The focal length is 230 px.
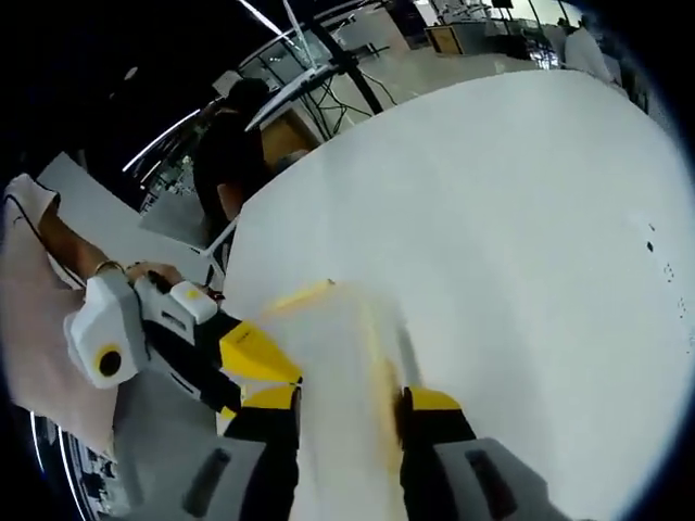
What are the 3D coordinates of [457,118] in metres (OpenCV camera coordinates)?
(0.177, -0.258, 0.274)

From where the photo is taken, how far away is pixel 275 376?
110 millimetres

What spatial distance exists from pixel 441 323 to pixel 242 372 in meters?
0.15

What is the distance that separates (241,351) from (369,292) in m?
0.13

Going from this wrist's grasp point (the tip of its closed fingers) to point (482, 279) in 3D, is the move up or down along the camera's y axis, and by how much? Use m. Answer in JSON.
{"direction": "up", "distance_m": 0.053}

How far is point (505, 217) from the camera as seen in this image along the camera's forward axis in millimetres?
176

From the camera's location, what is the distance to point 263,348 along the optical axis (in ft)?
0.40

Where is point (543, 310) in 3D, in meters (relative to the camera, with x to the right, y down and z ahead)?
(0.151, 0.026, 0.128)

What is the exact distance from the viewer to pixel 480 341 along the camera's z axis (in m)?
0.15

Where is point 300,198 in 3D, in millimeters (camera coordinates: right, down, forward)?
(-82, -134, 365)

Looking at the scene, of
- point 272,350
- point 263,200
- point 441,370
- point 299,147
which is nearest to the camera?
point 272,350

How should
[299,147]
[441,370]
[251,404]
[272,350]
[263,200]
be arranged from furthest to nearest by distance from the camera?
[299,147] → [263,200] → [441,370] → [272,350] → [251,404]

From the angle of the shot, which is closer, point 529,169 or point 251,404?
point 251,404

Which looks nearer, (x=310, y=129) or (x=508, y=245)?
(x=508, y=245)

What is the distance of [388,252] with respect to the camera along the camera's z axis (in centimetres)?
22.6

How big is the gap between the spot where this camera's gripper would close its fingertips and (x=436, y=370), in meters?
0.06

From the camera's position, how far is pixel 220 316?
0.13 meters

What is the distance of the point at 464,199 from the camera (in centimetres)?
20.8

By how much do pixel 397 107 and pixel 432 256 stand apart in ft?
1.26

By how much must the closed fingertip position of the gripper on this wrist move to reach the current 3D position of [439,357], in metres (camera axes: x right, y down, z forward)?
(0.058, 0.007, 0.030)

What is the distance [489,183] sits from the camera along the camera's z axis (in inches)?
7.85

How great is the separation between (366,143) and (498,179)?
0.24m

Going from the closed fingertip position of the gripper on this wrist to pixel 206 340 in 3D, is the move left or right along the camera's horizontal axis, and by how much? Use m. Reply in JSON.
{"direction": "left", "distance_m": 0.093}

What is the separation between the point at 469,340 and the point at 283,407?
138mm

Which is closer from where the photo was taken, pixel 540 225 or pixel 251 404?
pixel 251 404

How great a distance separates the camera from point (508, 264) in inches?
6.25

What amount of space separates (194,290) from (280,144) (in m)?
1.86
